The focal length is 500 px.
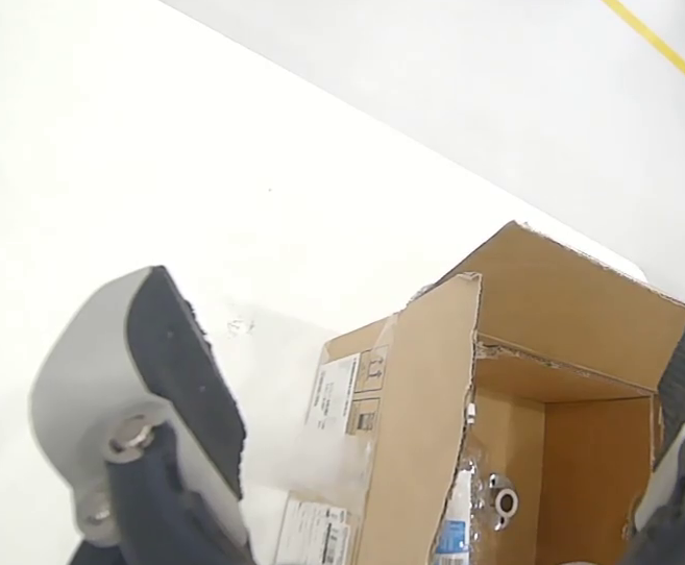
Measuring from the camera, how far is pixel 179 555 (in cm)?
7.2

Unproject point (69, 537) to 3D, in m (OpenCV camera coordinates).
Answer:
(-0.200, 0.187, 0.394)

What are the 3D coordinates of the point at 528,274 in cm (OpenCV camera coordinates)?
(11.8, -0.5, 30.4)

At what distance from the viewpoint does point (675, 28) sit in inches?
86.66

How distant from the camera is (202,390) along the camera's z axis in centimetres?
10.8

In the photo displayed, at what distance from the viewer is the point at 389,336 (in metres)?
0.35

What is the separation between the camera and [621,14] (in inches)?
79.23

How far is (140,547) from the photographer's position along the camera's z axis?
0.07 m

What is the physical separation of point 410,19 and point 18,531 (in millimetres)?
1524

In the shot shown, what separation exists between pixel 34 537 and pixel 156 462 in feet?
1.28

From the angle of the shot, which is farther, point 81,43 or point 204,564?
point 81,43

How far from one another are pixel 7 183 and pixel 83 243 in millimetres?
70

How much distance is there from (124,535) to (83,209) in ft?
1.40

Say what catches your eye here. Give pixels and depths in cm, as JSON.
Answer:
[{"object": "box", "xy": [520, 404], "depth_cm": 56.6}]

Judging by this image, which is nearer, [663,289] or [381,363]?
[381,363]

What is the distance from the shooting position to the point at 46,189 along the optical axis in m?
0.44

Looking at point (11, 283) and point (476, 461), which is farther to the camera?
point (476, 461)

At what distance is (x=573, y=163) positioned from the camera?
164.9 centimetres
